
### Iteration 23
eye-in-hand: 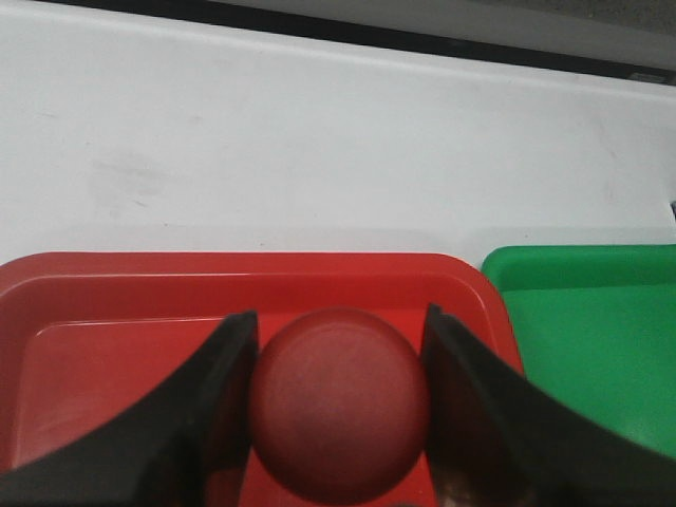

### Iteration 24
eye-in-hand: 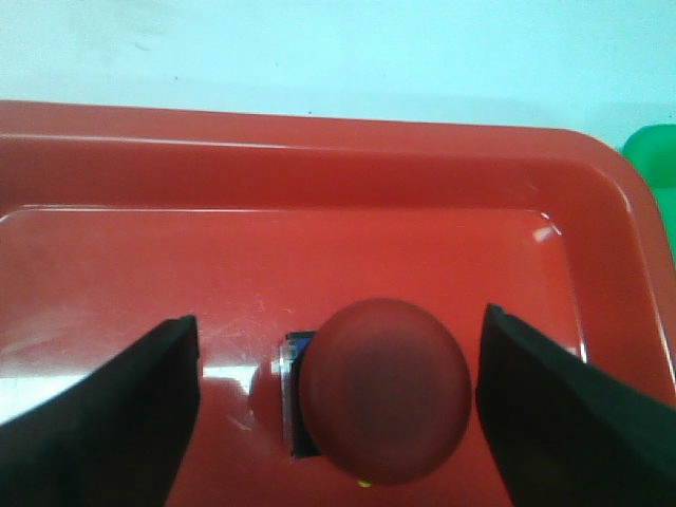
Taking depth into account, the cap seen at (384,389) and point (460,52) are 0.19 meters apart.
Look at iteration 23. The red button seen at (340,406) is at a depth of 0.10 meters.
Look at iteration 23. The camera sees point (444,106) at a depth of 0.41 meters.
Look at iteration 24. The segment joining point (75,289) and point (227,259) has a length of 0.05 meters.
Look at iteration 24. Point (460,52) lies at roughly 0.25 meters from the camera.
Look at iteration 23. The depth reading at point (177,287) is 0.25 meters.
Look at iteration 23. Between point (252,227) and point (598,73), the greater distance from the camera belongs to point (598,73).
